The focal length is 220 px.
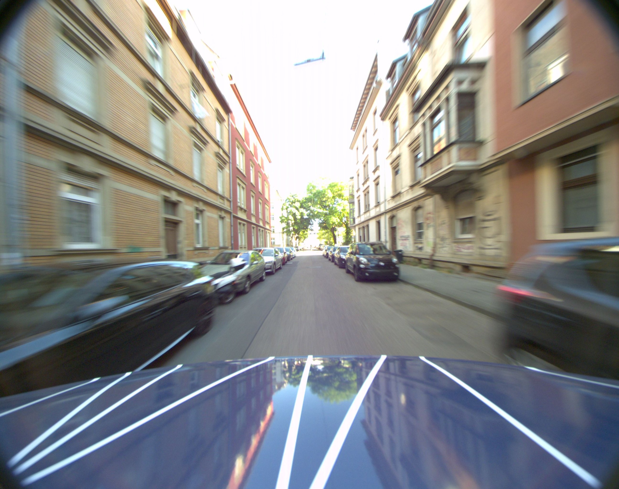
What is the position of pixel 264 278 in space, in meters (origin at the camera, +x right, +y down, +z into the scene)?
(-2.08, 1.45, 9.90)

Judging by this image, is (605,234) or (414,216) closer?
(605,234)

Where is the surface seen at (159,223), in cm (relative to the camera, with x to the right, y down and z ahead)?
(-594, -93, 852)

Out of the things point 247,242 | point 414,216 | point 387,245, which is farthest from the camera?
point 247,242

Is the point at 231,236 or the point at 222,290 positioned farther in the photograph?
the point at 231,236

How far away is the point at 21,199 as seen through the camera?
14.7 ft

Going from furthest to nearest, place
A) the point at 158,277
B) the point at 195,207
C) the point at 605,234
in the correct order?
the point at 195,207
the point at 605,234
the point at 158,277

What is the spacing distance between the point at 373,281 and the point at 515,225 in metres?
4.52

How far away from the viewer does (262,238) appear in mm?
27806

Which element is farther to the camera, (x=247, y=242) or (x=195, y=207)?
(x=247, y=242)

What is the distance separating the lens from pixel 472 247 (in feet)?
26.6

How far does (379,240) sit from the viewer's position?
65.7 feet

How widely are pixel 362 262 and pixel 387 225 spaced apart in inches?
385

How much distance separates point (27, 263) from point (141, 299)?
422 cm

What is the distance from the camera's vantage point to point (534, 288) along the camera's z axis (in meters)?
1.89

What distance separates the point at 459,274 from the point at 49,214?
41.9 ft

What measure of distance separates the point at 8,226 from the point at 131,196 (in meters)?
3.33

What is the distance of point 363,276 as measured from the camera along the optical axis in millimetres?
8290

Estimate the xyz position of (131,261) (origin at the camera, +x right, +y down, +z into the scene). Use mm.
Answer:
(-5908, 479, 7153)

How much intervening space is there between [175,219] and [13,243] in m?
5.79

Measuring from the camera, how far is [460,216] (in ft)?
29.3

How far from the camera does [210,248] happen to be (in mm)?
12835

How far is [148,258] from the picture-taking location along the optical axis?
794cm
